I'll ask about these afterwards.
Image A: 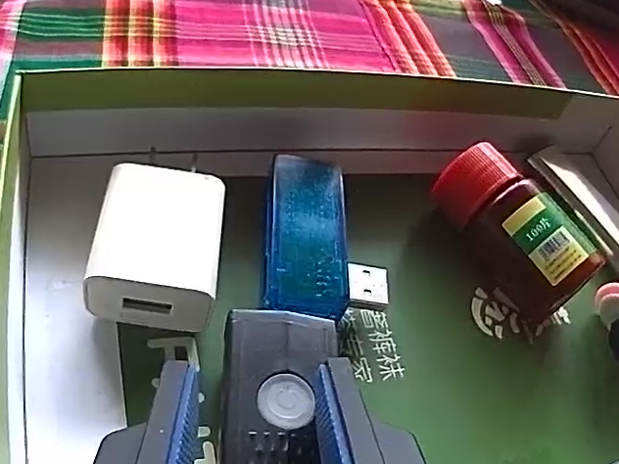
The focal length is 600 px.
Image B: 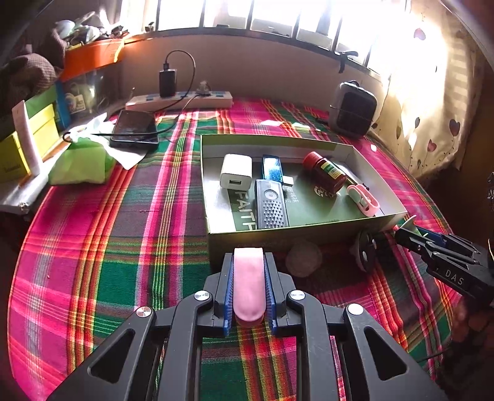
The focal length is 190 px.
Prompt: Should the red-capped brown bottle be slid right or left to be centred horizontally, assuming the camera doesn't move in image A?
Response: left

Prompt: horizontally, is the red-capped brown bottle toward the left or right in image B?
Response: right

